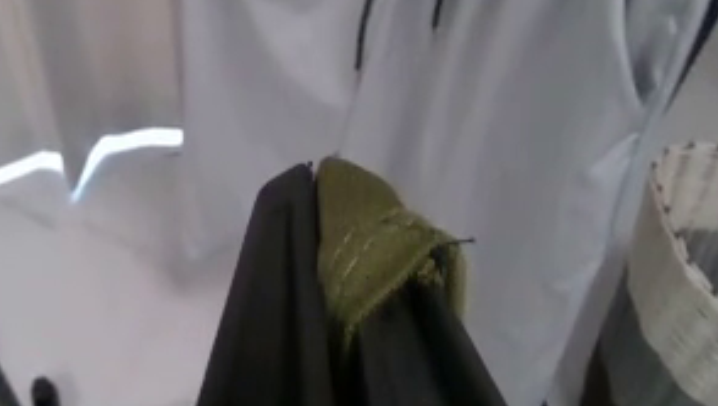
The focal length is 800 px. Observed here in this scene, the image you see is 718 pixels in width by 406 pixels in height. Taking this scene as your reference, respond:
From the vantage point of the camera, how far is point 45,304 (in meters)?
1.284

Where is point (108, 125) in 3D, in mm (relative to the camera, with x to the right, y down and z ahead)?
(-479, -147, 1481)

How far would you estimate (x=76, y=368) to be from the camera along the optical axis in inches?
48.03

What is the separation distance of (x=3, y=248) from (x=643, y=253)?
102.1 centimetres

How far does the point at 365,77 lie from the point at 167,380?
2.549 feet

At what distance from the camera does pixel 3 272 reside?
1.310 m

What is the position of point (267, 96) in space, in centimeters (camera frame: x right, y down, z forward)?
(-8.5, -9.6, 72.3)

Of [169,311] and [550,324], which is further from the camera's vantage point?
[169,311]

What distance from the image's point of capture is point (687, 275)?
91.3cm

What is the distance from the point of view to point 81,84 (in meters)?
1.358

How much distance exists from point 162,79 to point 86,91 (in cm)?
13.9

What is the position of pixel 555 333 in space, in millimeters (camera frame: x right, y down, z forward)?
(161, 109, 690)

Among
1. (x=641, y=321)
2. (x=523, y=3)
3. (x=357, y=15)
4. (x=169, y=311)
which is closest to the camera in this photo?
(x=523, y=3)

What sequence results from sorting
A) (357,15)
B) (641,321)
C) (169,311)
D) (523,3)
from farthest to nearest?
1. (169,311)
2. (641,321)
3. (357,15)
4. (523,3)

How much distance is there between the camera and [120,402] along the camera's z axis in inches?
47.09

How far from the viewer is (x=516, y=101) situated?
1.807 ft

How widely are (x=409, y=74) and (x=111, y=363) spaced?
836mm

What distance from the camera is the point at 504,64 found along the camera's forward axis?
0.540 metres

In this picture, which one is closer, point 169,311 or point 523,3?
point 523,3

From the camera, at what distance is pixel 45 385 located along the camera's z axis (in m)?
1.161

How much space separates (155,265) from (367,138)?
2.616ft

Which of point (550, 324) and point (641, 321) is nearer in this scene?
point (550, 324)

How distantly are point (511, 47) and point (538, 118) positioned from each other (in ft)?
0.166
